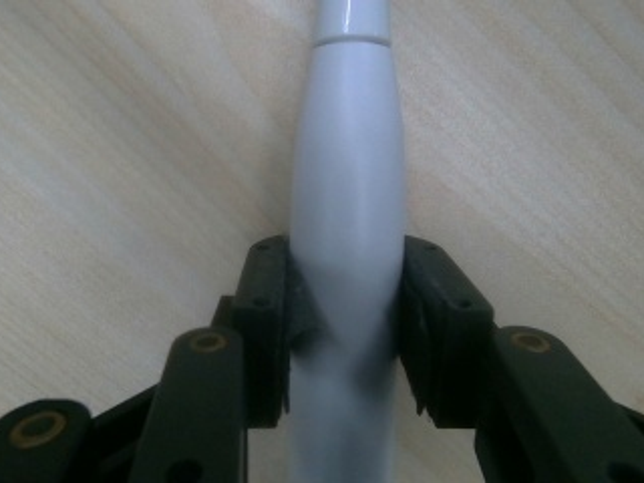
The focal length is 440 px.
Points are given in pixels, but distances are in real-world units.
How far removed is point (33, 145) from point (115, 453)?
0.270 ft

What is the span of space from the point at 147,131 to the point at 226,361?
0.068 meters

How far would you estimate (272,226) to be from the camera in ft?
0.371

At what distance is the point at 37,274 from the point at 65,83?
50 millimetres

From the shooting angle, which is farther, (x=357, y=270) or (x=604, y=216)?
(x=604, y=216)

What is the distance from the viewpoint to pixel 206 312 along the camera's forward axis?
11.7cm

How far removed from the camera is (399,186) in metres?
0.087

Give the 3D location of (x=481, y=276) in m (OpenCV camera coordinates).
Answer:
(0.042, 0.009, 0.118)

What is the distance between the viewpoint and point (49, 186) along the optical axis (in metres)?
0.108

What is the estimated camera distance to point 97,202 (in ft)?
0.359

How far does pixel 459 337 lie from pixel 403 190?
0.031m

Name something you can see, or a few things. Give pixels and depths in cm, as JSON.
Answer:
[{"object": "white toothbrush handle", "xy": [349, 182], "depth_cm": 8.3}]

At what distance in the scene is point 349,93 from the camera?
0.082 meters

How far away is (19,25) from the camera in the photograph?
0.330 ft

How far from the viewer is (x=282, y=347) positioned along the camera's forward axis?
76 millimetres

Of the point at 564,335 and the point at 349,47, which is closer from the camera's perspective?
the point at 349,47

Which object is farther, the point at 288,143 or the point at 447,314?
the point at 288,143

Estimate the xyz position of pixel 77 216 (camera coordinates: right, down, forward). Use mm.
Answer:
(-63, -7, 110)
